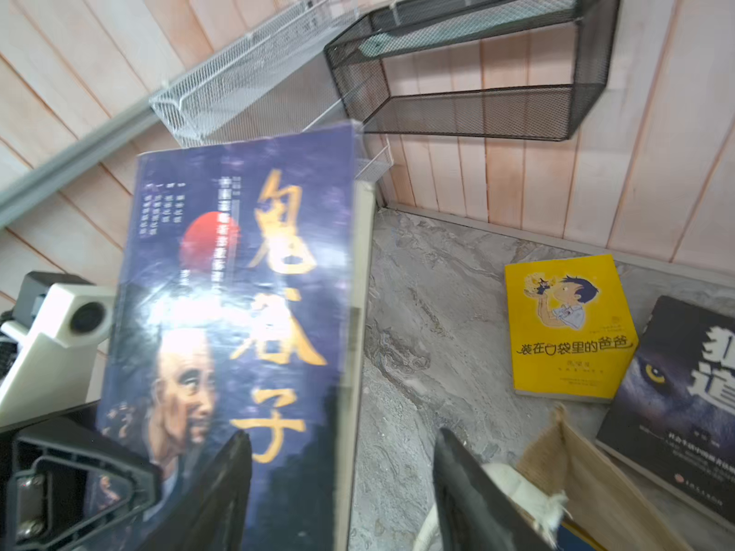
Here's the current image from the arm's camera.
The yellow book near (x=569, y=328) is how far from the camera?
456 mm
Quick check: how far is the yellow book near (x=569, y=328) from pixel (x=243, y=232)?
465 mm
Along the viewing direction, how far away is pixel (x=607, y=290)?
471 mm
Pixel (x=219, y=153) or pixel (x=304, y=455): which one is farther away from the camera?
pixel (x=219, y=153)
